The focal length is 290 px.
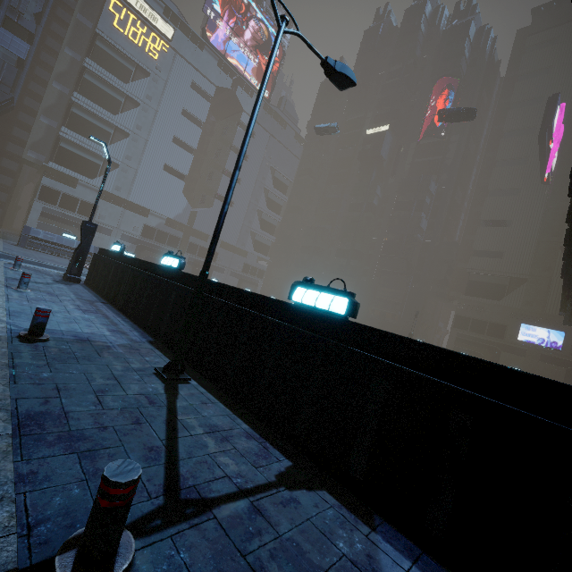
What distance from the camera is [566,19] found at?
53094 mm

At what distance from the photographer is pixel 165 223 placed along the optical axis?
61.9 metres

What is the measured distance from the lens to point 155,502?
2.49 meters

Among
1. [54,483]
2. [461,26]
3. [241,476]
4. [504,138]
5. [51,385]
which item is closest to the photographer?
[54,483]

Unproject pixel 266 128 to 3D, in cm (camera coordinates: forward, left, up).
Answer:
(7238, 486, 3992)

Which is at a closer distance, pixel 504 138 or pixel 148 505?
pixel 148 505

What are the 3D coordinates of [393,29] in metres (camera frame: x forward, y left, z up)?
(79.69, -30.01, 71.35)

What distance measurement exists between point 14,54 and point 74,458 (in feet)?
189

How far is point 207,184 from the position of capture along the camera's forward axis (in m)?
69.9

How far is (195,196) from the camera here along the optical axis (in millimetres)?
73062

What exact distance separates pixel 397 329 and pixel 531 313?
2172 cm

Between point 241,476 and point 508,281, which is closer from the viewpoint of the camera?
point 241,476

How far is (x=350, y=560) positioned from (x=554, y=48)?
8470 cm

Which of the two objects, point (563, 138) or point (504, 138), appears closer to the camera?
point (563, 138)

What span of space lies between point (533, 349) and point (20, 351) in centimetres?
5988

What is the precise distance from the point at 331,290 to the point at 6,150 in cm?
7439

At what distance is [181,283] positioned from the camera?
7.89 meters

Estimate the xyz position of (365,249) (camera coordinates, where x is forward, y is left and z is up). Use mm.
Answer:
(69125, -19117, 8749)

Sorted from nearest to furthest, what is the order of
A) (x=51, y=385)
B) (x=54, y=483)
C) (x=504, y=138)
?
1. (x=54, y=483)
2. (x=51, y=385)
3. (x=504, y=138)

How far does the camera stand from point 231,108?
69.1 metres

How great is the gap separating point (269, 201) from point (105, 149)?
65.9m

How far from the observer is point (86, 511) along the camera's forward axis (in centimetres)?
221

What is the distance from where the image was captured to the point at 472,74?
205 feet
